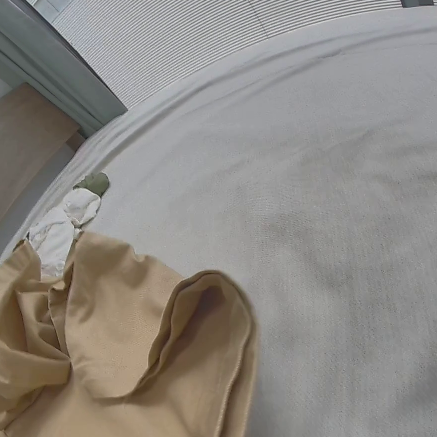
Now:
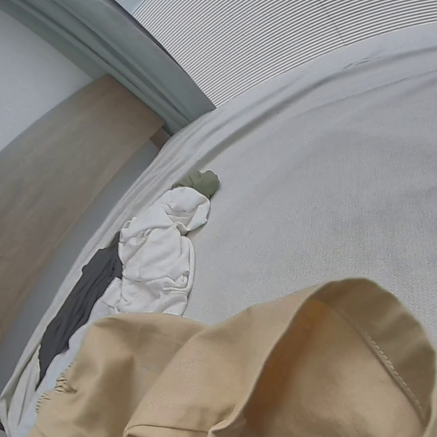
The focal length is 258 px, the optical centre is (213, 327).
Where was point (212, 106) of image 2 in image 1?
[123, 110]
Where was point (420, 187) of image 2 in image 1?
[228, 165]
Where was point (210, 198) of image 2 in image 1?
[101, 195]
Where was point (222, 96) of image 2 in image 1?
[135, 99]
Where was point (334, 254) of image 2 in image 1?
[163, 223]
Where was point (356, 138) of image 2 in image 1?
[204, 135]
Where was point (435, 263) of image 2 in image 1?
[219, 214]
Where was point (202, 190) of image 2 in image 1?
[94, 189]
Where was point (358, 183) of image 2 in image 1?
[192, 170]
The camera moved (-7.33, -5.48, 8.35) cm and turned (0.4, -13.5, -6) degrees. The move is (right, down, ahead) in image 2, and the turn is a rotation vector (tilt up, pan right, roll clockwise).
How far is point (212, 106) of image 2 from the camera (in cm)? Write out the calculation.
In image 1: (123, 110)
Lens distortion: too large to triangulate
Depth by eye ≈ 95.1 cm
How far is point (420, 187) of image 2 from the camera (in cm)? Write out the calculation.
In image 1: (228, 165)
Lens distortion: too large to triangulate
Depth by eye ≈ 15.5 cm
